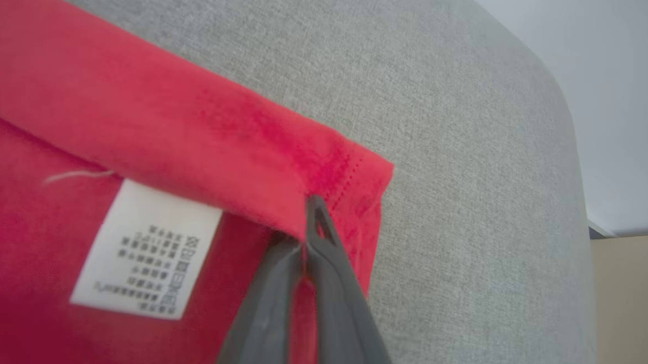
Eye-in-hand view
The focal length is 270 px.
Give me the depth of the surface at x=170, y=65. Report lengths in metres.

About 0.09 metres

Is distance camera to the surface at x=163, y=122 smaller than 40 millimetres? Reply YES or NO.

NO

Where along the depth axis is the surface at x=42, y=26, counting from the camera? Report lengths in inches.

About 3 inches

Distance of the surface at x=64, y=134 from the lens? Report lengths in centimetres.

About 7 centimetres

